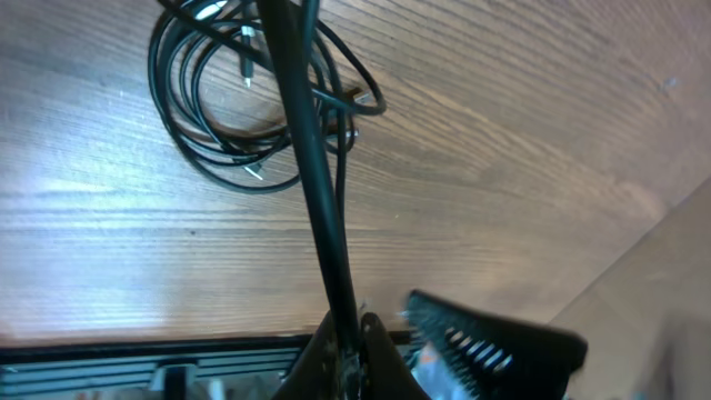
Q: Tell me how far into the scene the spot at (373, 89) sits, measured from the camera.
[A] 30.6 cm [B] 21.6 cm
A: A
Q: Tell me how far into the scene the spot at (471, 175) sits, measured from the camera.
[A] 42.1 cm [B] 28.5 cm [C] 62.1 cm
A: A
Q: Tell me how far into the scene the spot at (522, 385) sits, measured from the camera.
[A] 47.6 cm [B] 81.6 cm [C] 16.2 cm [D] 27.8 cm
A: C
